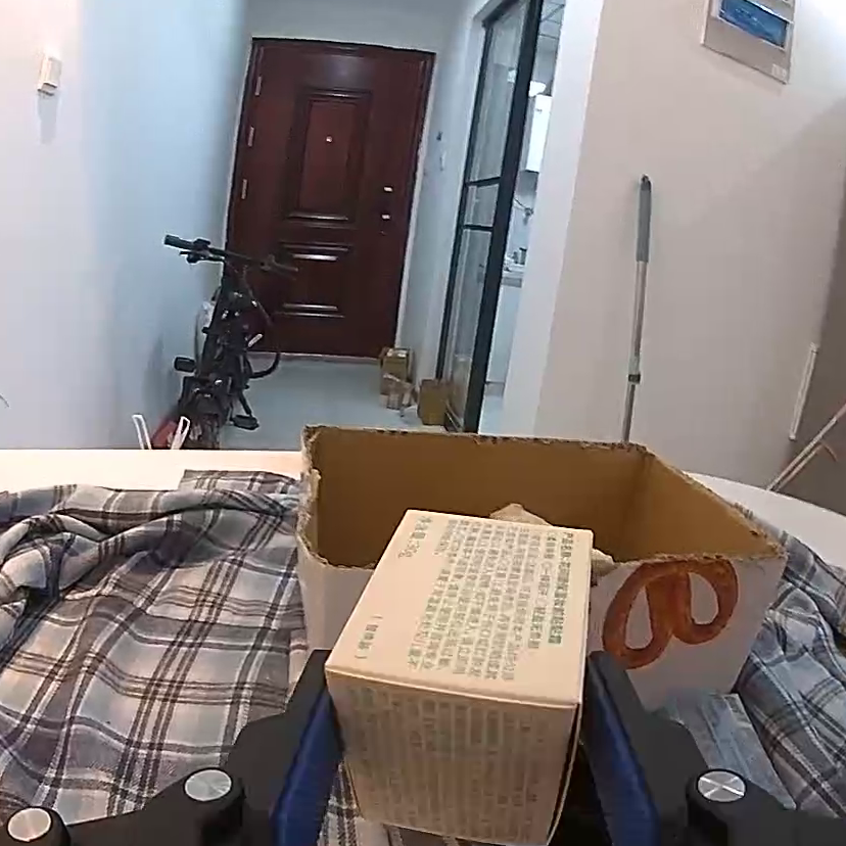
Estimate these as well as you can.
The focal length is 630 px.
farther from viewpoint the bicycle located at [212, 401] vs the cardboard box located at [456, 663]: The bicycle
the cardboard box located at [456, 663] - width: 4.1 cm
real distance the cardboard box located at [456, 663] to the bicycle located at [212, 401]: 200.1 cm
